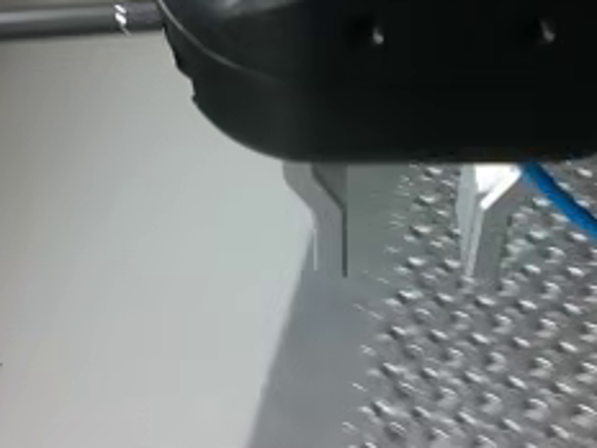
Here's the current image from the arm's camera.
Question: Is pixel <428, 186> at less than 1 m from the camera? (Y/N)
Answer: Y.

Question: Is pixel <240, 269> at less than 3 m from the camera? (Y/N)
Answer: Y.

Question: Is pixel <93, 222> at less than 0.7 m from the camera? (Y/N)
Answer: N.

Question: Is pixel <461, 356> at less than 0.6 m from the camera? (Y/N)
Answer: Y.

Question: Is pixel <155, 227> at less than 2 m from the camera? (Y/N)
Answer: Y.

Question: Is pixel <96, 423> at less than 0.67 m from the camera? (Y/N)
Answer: N.

